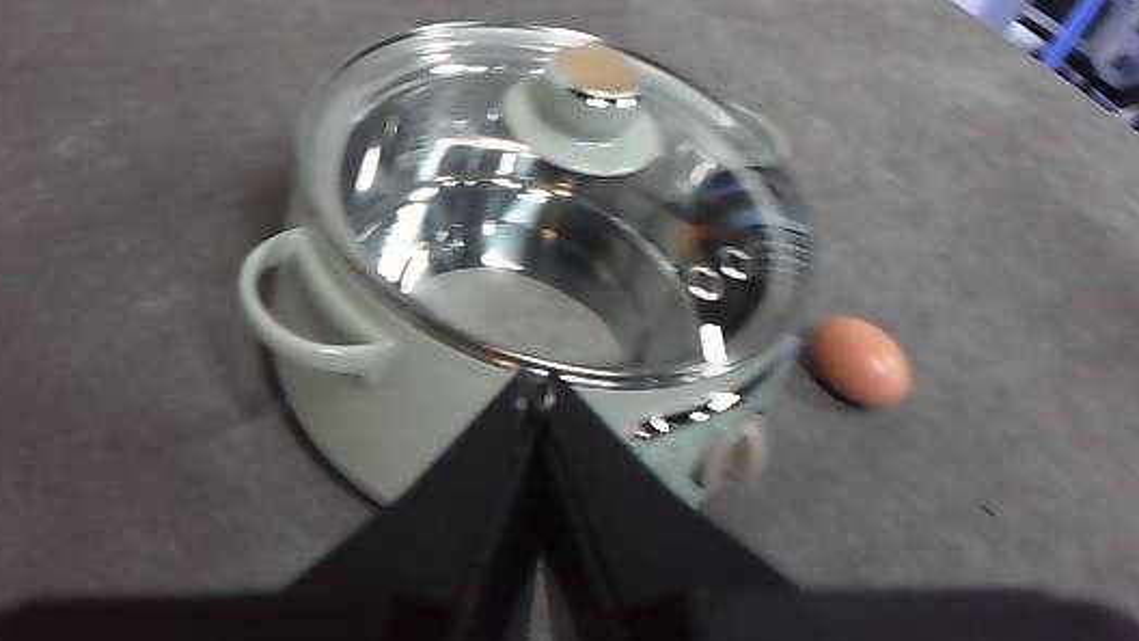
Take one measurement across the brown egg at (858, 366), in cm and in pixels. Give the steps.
Actual size ≈ 4.5 cm
Edge pixels: (844, 397), (878, 328)
Apparent size = √((878 - 844)² + (397 - 328)²) = 77 px
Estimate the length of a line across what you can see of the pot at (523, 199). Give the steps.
Actual size ≈ 24.9 cm
Edge pixels: (244, 262), (807, 262)
Apparent size = 807 - 244 = 563 px
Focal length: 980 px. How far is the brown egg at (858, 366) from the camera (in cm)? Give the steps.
Distance = focal length · actual size / apparent size = 980 · 4.5 / 77 = 57.3 cm
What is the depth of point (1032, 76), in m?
0.956
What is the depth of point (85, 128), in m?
0.596
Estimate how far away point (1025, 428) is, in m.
0.587
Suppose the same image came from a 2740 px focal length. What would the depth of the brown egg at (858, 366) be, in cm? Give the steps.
Distance = focal length · actual size / apparent size = 2740 · 4.5 / 77 = 160.1 cm
